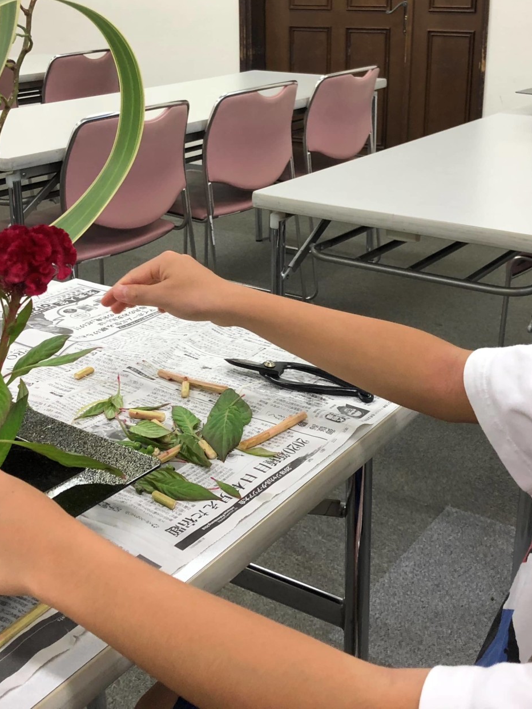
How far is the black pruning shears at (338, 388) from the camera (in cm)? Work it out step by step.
Opposite edges: (227, 358), (373, 399)
True span parallel to the image plane ≈ 17.4 cm
Span in the image = √((373 − 227)² + (399 − 358)²) = 152 px
Focal length ≈ 830 px
Depth = focal length × true span ÷ span in the image = 830 × 17.4 ÷ 152 = 95.0 cm
